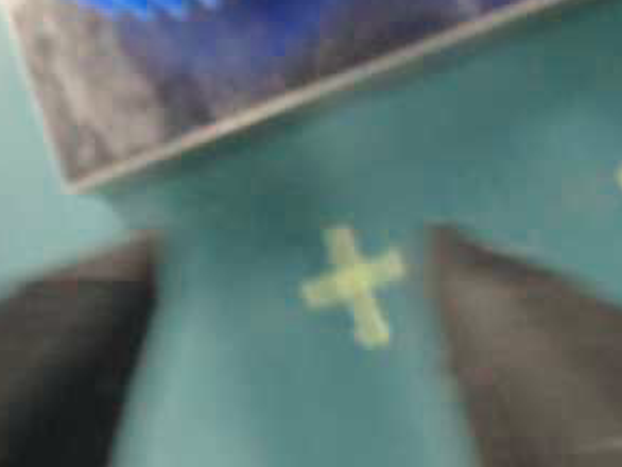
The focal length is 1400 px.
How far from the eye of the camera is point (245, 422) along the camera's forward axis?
0.29m

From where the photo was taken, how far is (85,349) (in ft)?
0.45

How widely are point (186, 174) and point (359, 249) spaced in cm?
4.0

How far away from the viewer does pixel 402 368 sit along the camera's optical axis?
288 millimetres

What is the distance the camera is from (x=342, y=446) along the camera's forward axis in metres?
0.29

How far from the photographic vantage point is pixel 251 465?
292 millimetres

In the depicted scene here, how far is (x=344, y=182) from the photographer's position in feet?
0.96

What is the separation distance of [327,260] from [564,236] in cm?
4.8

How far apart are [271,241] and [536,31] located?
6.9 cm

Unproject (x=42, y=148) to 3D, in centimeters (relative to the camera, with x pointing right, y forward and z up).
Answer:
(-5.8, 30.1, 1.8)

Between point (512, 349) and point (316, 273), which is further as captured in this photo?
point (316, 273)

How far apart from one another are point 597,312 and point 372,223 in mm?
164

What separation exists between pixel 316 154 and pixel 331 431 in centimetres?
5.7

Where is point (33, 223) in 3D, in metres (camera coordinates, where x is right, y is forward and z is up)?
(-0.060, 0.301, 0.002)

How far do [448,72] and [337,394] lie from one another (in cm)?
7.0

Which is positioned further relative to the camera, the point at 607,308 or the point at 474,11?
the point at 474,11

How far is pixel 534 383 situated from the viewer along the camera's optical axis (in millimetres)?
133

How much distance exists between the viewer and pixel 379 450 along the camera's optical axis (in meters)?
0.29

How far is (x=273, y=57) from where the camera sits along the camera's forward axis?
0.888 ft

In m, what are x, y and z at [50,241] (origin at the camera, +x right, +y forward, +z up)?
(-0.056, 0.300, -0.002)

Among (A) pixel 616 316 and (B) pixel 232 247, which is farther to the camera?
(B) pixel 232 247
